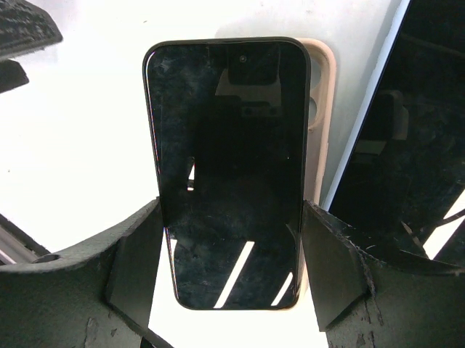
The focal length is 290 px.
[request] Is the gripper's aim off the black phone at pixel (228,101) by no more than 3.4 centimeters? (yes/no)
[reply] no
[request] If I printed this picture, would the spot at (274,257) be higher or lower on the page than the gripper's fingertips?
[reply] lower
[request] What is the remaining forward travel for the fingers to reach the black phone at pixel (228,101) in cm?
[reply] about 1.8 centimeters
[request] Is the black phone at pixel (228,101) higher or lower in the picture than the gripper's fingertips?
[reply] higher
